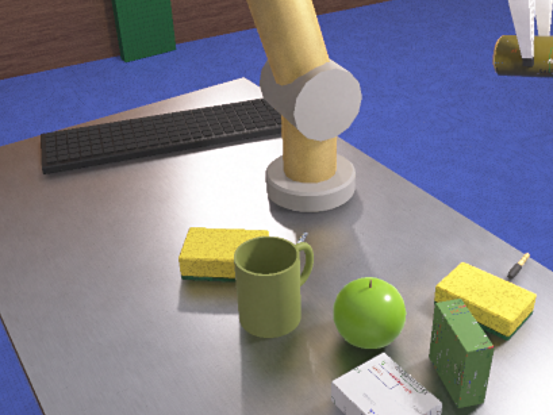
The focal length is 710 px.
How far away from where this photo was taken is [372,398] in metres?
0.708

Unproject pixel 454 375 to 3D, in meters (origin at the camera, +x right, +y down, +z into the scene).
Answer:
(0.181, 0.170, 0.724)

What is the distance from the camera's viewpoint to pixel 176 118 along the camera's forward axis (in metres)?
1.280

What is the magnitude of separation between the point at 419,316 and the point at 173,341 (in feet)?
0.960

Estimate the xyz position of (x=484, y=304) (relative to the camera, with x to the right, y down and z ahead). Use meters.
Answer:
(0.238, 0.111, 0.816)

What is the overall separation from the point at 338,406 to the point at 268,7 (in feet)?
1.585

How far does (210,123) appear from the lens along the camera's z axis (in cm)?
125.7

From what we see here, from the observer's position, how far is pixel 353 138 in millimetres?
2834

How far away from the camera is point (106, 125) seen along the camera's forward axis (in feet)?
4.160

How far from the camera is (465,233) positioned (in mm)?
985

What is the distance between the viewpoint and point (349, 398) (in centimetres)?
70.9

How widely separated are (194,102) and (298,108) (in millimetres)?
480

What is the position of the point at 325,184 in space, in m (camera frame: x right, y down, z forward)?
(0.071, -0.034, 1.038)

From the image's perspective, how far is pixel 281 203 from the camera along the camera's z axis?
104.6 centimetres

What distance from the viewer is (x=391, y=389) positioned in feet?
2.351
